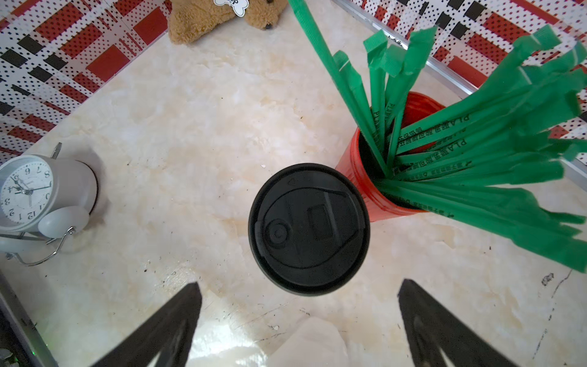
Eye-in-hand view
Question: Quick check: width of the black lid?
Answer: Looks like 82 mm.

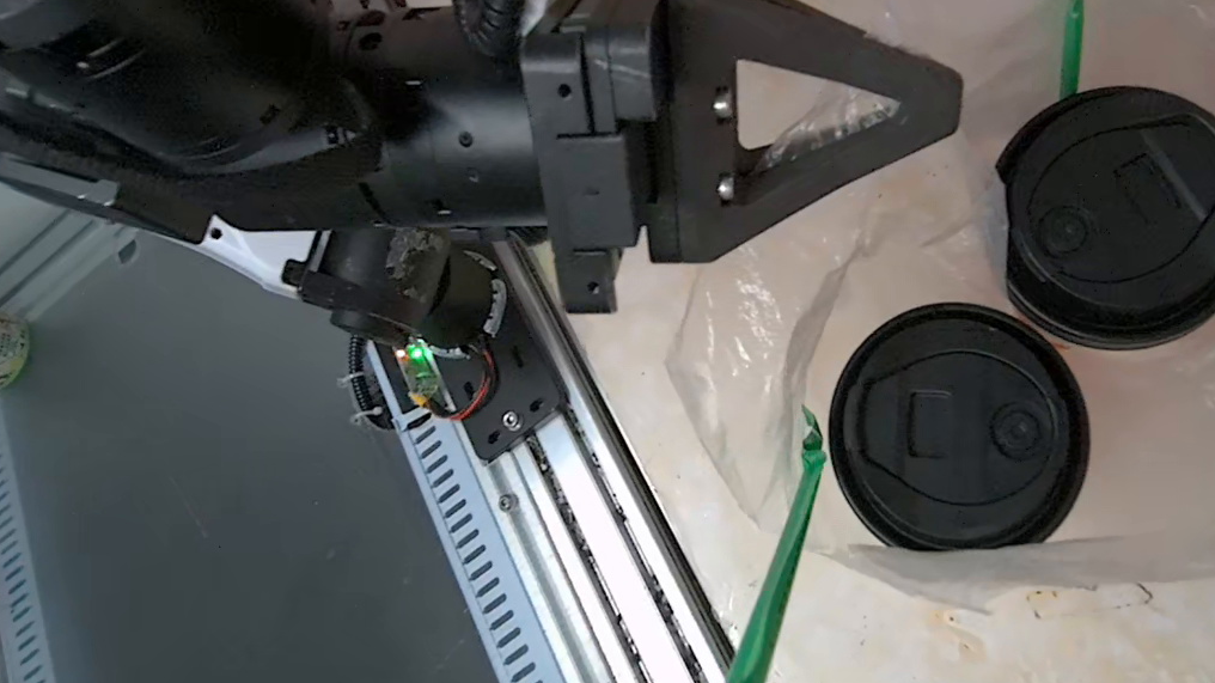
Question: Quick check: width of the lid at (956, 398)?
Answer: Looks like 86 mm.

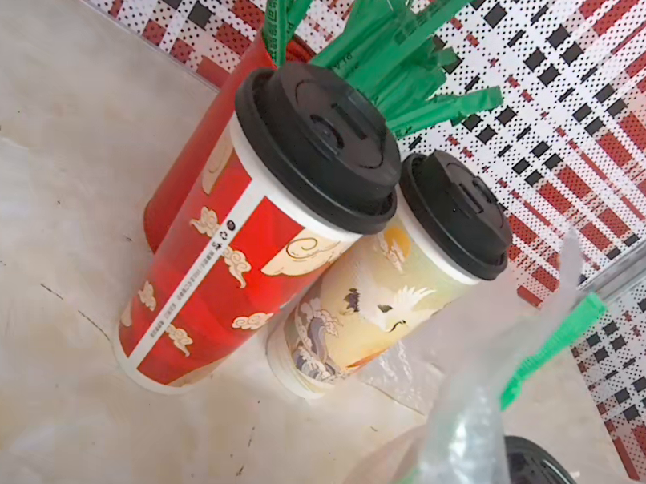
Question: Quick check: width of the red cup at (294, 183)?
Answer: Looks like 73 mm.

